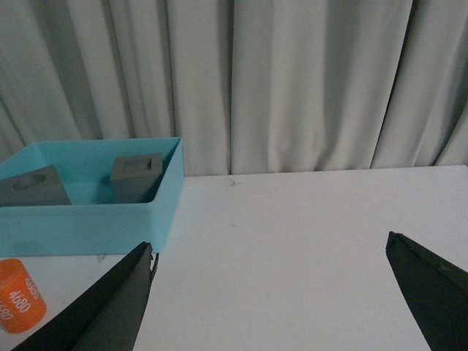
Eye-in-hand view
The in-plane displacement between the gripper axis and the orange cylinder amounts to 25.9 cm left and 23.5 cm down.
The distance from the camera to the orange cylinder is 34.3 cm.
